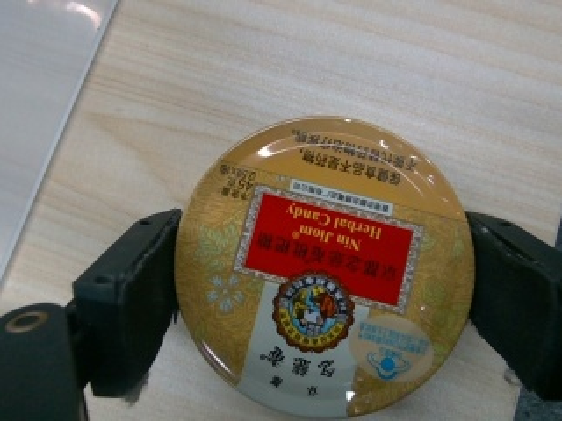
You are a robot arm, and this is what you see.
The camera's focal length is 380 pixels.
1. which one closer to camera, the round candy tin at column 324, row 267 or point column 232, row 32?
The round candy tin at column 324, row 267.
2. Tell me the distance from the viewpoint to point column 327, row 349. Roughly is fine.
75 mm.
3. So how far is the round candy tin at column 324, row 267 from point column 232, row 32? Roughly is fine.
85 mm.
